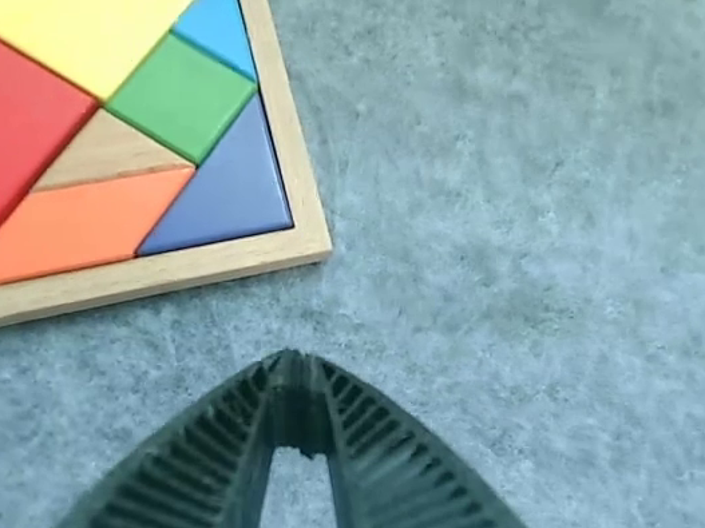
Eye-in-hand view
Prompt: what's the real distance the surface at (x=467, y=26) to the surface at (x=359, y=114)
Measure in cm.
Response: 6.0 centimeters

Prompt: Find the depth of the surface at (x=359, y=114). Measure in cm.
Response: 21.5 centimeters

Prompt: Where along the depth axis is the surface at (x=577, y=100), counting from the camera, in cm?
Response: 23.3 centimeters

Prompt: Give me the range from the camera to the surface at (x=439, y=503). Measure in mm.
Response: 87 millimeters

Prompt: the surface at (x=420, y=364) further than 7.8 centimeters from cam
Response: yes

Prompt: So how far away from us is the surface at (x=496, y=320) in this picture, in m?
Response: 0.203 meters

